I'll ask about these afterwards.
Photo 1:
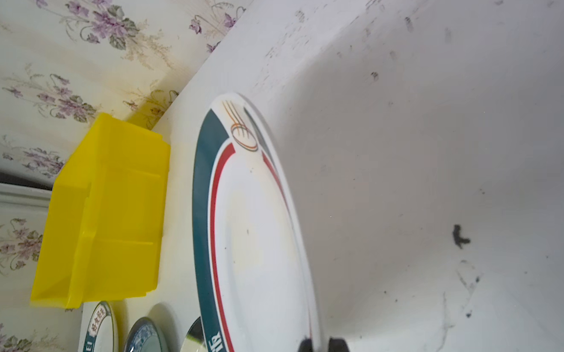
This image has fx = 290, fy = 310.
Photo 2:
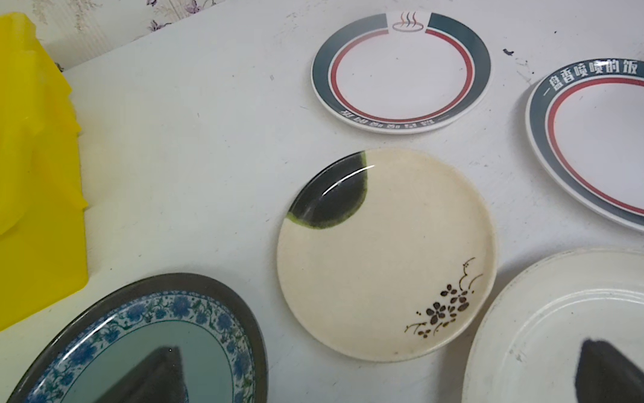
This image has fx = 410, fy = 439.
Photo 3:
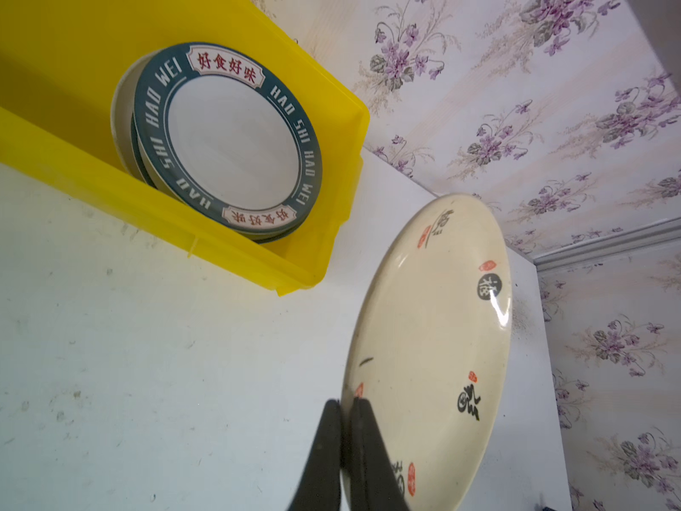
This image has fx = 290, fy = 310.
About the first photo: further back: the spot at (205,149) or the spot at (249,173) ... the spot at (205,149)
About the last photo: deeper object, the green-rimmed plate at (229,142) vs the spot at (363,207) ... the spot at (363,207)
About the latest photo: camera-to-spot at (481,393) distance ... 6.8 in
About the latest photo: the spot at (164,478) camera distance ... 9.6 in
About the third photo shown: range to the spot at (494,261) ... 6.7 in
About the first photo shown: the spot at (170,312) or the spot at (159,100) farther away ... the spot at (159,100)
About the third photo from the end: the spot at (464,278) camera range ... 5.5 in
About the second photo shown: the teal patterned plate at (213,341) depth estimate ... 11.3 in
